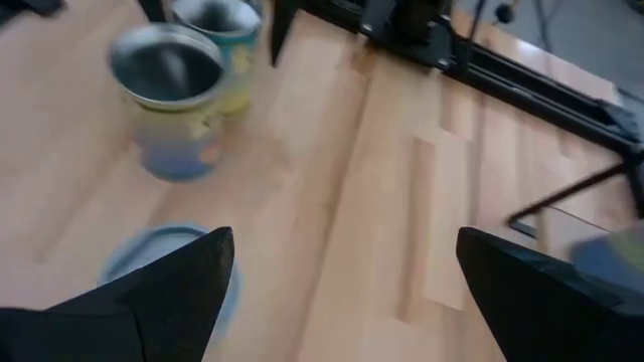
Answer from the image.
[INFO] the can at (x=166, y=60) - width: 60 mm
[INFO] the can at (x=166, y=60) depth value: 207 mm
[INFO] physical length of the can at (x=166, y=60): 113 mm
